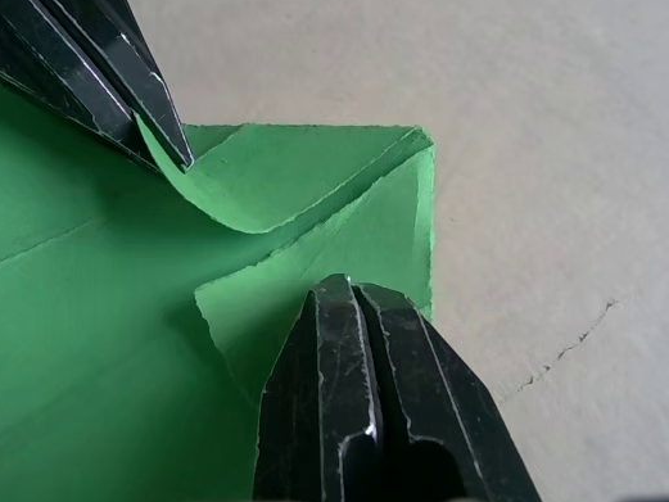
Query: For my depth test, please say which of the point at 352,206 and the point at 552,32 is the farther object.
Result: point at 552,32
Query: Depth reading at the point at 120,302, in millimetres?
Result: 105
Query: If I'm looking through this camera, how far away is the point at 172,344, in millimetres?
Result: 101
